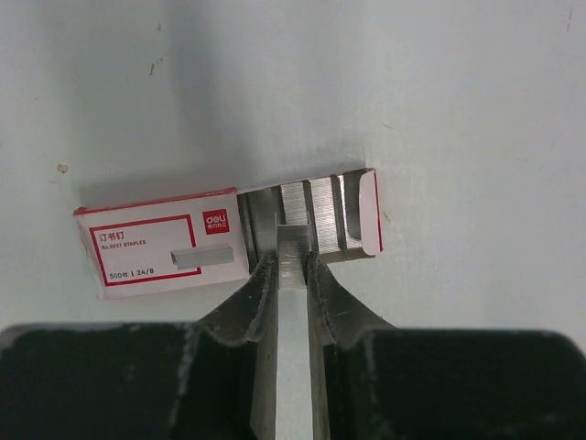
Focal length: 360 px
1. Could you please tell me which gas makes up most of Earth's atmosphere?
Nitrogen
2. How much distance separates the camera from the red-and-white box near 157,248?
0.150 meters
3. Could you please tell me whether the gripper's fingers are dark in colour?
Yes, they are.
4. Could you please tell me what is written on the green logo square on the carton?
The logo square is red, and it reads "deli".
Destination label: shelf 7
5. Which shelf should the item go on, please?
Shelf 7
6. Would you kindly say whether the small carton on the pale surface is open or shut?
It's open.
